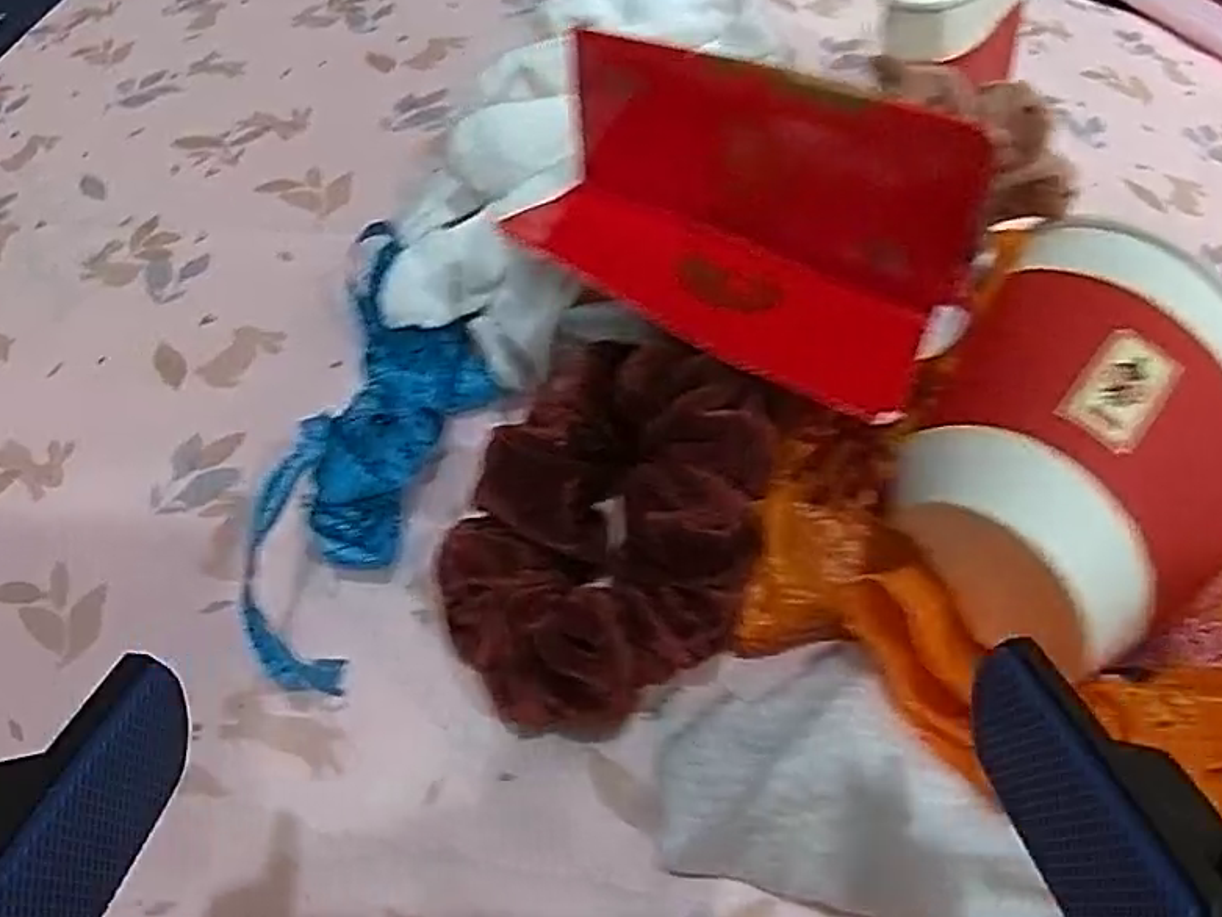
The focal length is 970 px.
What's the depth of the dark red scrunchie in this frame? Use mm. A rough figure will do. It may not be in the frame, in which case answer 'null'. around 188 millimetres
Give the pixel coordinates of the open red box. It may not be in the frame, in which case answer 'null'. (758, 233)
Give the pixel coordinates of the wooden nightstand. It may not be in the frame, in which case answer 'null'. null
